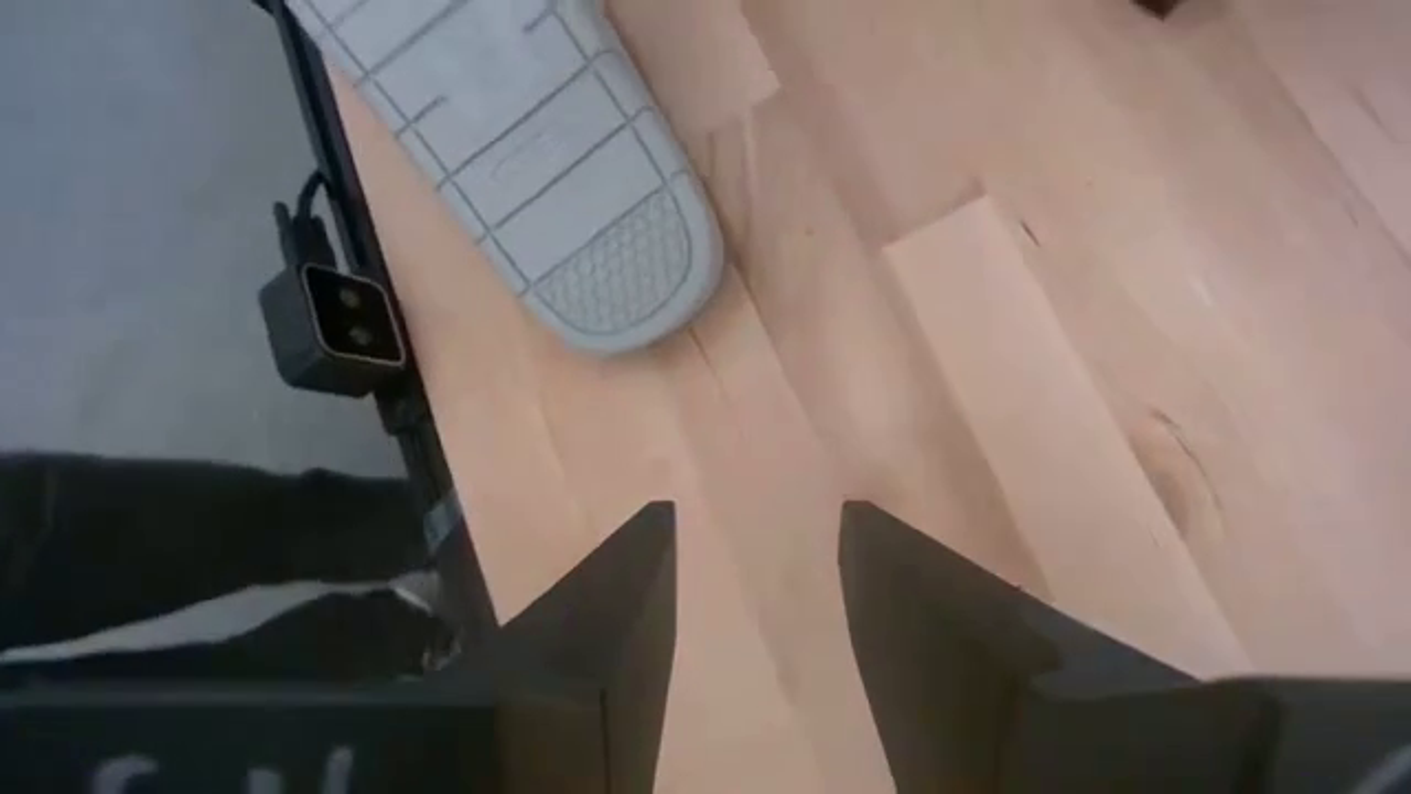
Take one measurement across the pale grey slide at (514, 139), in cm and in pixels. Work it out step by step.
True size ≈ 8.7 cm
Opposite edges: (441, 198), (626, 51)
Size in pixels = sqrt((626 - 441)^2 + (198 - 51)^2) = 236 px
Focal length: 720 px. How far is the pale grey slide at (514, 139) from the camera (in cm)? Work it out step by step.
Distance from the camera = focal length * true size / size in pixels = 720 * 8.7 / 236 = 26.5 cm
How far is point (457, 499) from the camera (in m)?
0.309
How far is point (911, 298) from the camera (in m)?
0.256
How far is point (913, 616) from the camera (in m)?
0.080
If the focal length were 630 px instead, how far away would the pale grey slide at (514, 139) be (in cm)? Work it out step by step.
Distance from the camera = focal length * true size / size in pixels = 630 * 8.7 / 236 = 23.2 cm
